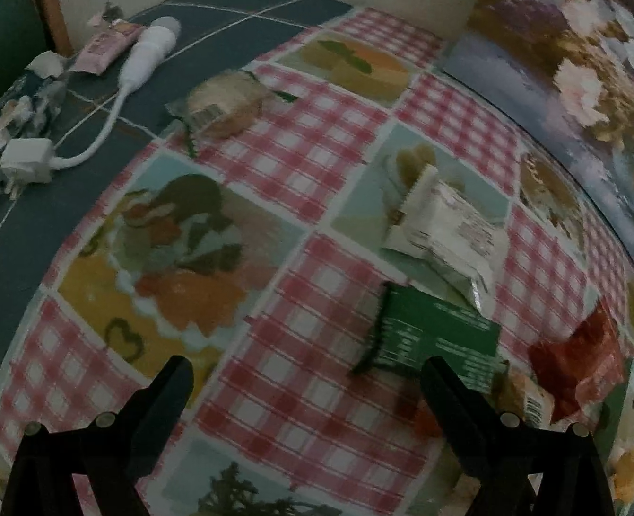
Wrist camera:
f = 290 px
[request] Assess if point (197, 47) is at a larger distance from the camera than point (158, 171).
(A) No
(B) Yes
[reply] B
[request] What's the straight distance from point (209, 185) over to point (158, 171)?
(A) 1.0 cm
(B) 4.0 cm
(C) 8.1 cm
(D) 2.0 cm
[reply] B
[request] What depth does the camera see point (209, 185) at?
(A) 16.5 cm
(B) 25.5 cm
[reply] A
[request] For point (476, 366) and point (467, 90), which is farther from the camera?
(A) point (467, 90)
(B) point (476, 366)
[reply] A
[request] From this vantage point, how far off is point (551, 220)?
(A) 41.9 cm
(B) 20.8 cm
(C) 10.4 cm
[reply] B
